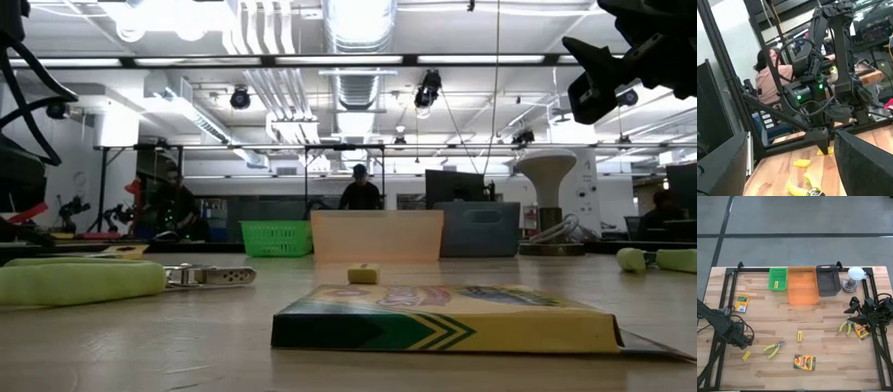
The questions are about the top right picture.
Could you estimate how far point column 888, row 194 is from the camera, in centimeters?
7.3 centimeters
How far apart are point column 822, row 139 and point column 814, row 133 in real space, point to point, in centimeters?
2.8 centimeters
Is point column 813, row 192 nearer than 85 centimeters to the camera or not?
yes
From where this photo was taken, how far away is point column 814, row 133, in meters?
0.631 meters
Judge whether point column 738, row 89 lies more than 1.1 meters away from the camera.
no
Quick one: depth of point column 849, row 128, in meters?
0.766 meters
